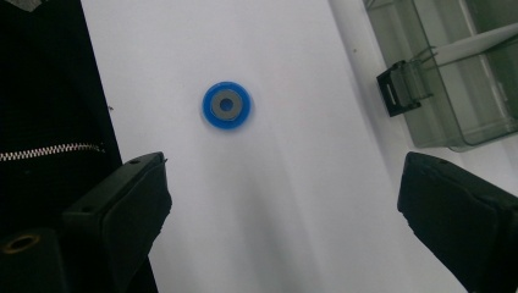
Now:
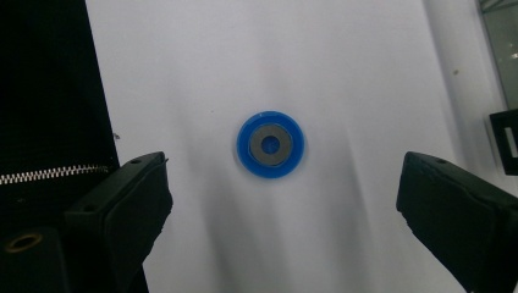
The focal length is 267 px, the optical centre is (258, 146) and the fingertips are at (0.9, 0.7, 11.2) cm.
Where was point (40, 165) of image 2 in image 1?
[40, 143]
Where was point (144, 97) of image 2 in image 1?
[132, 78]
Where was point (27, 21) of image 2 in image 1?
[26, 33]
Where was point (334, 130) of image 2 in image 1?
[272, 92]
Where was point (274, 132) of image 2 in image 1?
[228, 96]
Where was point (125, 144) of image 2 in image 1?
[118, 114]
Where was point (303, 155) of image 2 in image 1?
[251, 110]
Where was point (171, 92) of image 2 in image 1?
[152, 73]
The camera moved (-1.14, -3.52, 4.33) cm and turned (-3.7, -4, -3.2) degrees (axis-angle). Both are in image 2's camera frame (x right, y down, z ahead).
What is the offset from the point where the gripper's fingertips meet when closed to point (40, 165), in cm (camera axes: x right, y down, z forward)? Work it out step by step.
In image 1: (40, 143)
Lens distortion: small
With the camera's turn undone = (40, 143) rotated by (3.7, 4, 3.2) degrees = (70, 115)
Disparity in y = 115 − 165 = -50 px
Pixels from centre = 115 − 146 = -31 px
Depth = (focal length × move down − pixels from centre × move ahead) ÷ disparity = (267 × (-3.52) − (-31) × 4.33) ÷ (-50) = (-939.84 − (-134.23)) ÷ (-50) = -805.61 ÷ (-50) = 16.1 cm
Right of the camera ≈ -13.3 cm
Down from the camera ≈ 1.2 cm
Offset = (right, down, depth) − fingertips = (-13.3, 1.2, 16.1) − (0.9, 0.7, 11.2) = (-14.2, 0.5, 4.9) cm
Between the fingers? no
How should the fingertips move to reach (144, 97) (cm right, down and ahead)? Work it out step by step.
In image 1: (132, 78)
Lens distortion: small
With the camera's turn undone = (132, 78) rotated by (3.7, 4, 3.2) degrees = (156, 55)
Disparity in y = 55 − 97 = -42 px
Pixels from centre = 55 − 146 = -91 px
Depth = (focal length × move down − pixels from centre × move ahead) ÷ disparity = (267 × (-3.52) − (-91) × 4.33) ÷ (-42) = (-939.84 − (-394.03)) ÷ (-42) = -545.81 ÷ (-42) = 13.0 cm
Right of the camera = (x − centre x) × depth ÷ focal length = (144 − 258) × 13.0 ÷ 267 = -5.6 cm
Down from the camera = (y − centre y) × depth ÷ focal length = (97 − 146) × 13.0 ÷ 267 = -2.4 cm
Offset = (right, down, depth) − fingertips = (-5.6, -2.4, 13.0) − (0.9, 0.7, 11.2) = (-6.5, -3.1, 1.8) cm
Between the fingers? no
